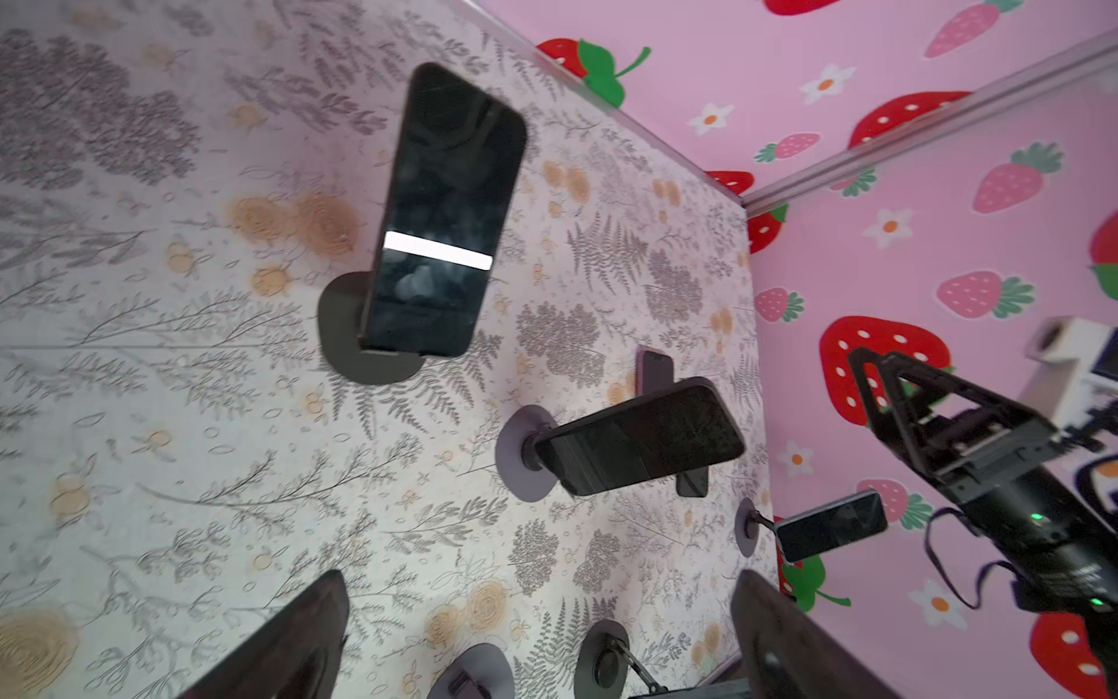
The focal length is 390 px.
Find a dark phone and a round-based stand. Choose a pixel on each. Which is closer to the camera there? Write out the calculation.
Dark phone: pixel (848, 520), depth ≈ 53.7 cm
Round-based stand: pixel (526, 476), depth ≈ 36.5 cm
Depths: 36.5 < 53.7
Closer: round-based stand
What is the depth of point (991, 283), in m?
0.535
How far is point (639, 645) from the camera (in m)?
0.434
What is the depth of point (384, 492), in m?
0.288
